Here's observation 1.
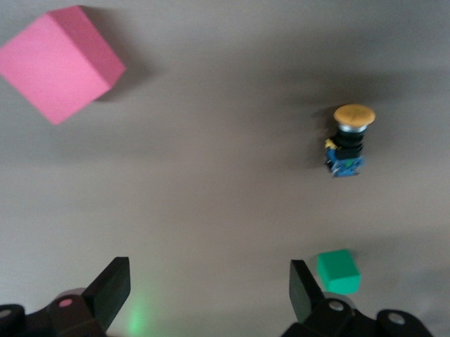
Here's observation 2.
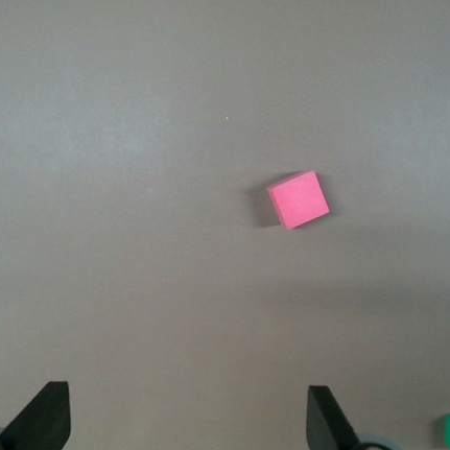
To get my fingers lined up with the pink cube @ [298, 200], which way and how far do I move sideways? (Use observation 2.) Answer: right by 11.9 centimeters
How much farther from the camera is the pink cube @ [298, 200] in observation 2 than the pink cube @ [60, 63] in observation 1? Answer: 33.5 centimeters
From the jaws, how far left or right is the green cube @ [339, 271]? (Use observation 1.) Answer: right by 18.5 centimeters
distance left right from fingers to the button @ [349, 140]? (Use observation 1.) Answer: right by 14.3 centimeters
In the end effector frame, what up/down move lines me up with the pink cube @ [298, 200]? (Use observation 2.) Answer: up by 10.2 centimeters
